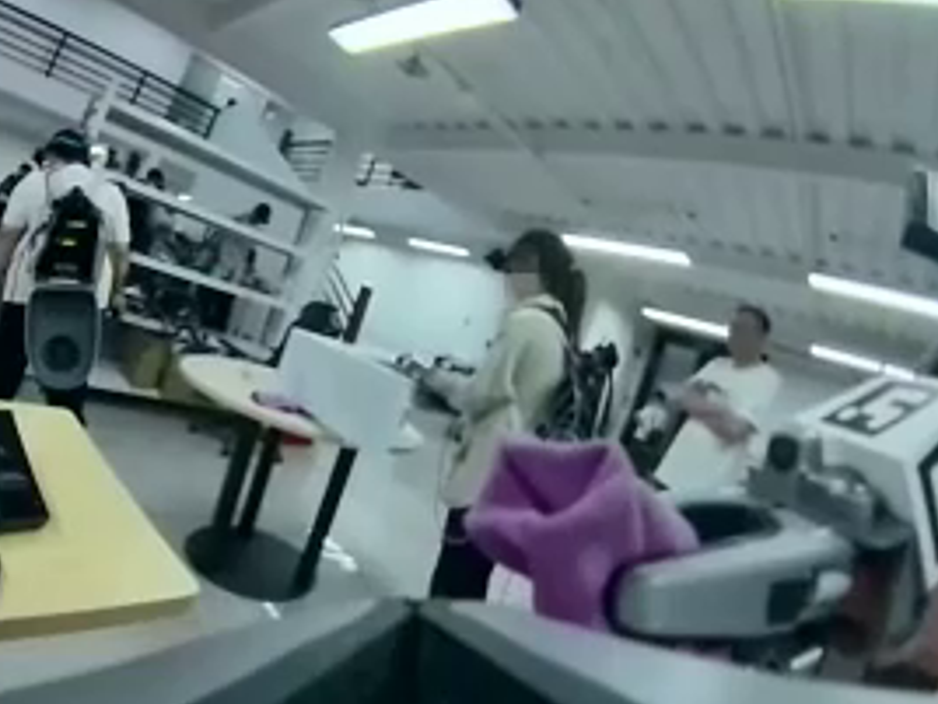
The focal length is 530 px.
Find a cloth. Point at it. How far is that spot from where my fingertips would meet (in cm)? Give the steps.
Where the fingertips would meet: at (436, 587), depth ≈ 11.0 cm
Cloth: at (547, 495), depth ≈ 20.0 cm
Forward = object depth - fingertip depth = 20.0 - 11.0 = 9.0 cm
Right of the fingertips ≈ 5.0 cm
Down from the fingertips ≈ 0.6 cm
Total distance = √(forward² + right² + down²) = √(9.0² + 5.0² + 0.6²) = 10.3 cm
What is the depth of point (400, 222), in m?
5.54
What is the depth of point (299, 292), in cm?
434.3
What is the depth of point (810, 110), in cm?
216.3
